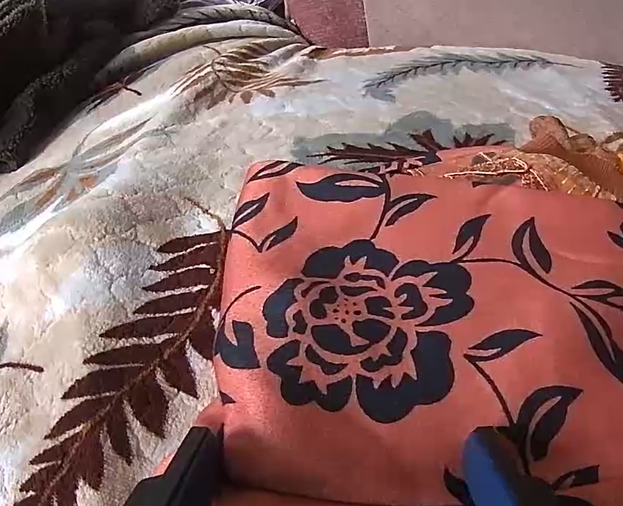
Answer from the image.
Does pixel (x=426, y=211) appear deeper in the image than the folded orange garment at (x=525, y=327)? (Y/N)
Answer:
Y.
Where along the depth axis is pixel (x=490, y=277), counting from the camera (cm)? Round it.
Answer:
15
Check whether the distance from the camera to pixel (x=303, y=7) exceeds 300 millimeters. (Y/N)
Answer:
Y.
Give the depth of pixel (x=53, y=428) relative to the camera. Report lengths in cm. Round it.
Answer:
15
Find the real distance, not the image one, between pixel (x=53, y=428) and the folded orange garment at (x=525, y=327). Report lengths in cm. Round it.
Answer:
18
